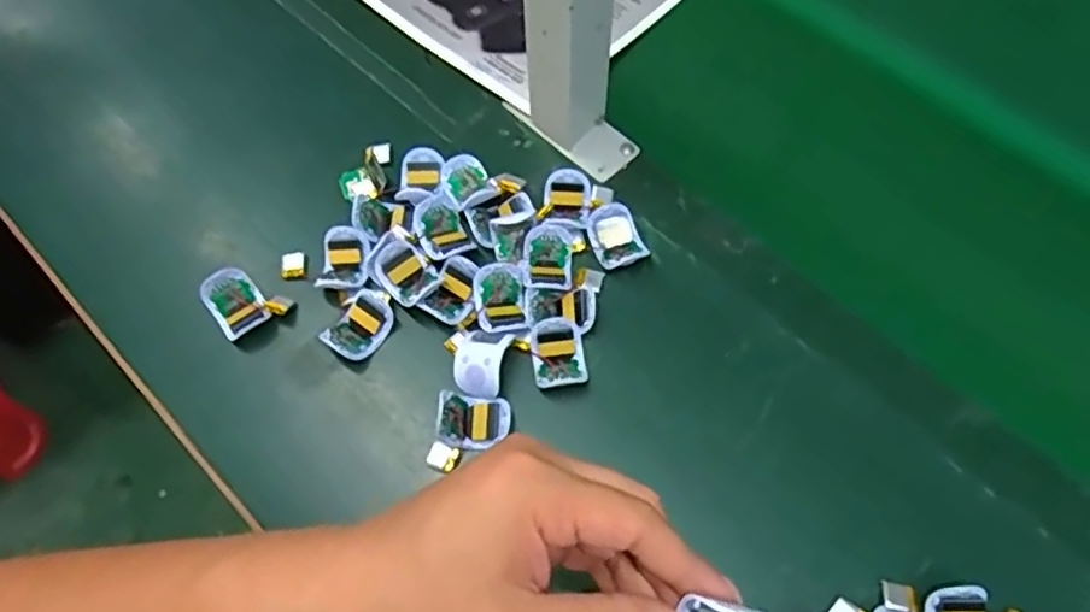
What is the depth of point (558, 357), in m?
0.443
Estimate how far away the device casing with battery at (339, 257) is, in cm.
48.1
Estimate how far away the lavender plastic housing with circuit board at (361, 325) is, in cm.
46.4
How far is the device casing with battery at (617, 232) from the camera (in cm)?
47.9
